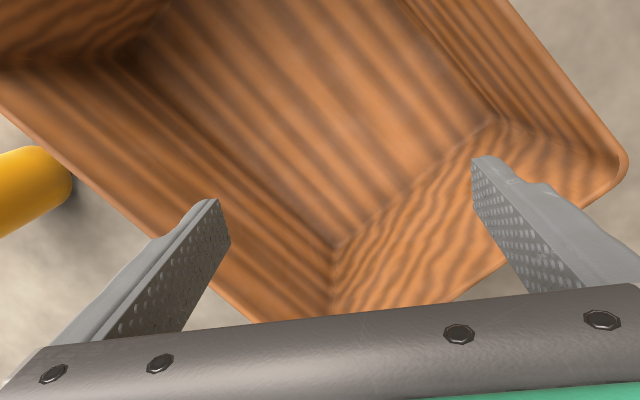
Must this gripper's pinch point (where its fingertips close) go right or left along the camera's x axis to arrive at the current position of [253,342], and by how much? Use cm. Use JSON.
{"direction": "left", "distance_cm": 2.2}

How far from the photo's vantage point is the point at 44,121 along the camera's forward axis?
34.3 centimetres

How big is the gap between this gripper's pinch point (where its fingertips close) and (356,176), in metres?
0.36

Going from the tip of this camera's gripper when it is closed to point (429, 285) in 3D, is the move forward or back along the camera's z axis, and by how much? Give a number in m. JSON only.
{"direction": "forward", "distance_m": 0.198}

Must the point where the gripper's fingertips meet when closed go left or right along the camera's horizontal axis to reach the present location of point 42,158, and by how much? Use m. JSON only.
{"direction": "left", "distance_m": 0.371}

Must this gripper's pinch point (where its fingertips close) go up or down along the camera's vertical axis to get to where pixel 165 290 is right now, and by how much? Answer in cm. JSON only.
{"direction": "down", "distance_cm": 2.7}

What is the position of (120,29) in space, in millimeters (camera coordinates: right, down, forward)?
(-216, -185, 452)

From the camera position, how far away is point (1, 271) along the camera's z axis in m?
0.65

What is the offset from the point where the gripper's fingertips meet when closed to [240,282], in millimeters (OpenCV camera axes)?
(-85, 76, 208)

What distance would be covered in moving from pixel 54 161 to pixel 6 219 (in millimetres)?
113

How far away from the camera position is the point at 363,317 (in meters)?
0.07

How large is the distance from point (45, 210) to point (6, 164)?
75 mm

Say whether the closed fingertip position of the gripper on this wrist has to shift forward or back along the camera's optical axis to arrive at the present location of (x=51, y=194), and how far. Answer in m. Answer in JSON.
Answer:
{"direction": "forward", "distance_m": 0.354}

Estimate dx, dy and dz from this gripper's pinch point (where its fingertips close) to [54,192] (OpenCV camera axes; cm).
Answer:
(-35.7, -1.1, 35.9)

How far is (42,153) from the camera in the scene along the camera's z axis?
21.64 inches

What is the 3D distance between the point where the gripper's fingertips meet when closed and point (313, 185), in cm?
36.6

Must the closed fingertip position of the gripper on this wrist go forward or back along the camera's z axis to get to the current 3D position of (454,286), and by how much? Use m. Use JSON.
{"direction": "forward", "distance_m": 0.172}

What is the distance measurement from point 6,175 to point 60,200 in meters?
0.09

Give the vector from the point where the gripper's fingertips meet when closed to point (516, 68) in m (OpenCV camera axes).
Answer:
(0.144, -0.105, 0.143)

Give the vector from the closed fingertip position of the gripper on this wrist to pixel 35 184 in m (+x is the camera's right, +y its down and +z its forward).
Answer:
(-0.360, -0.021, 0.327)
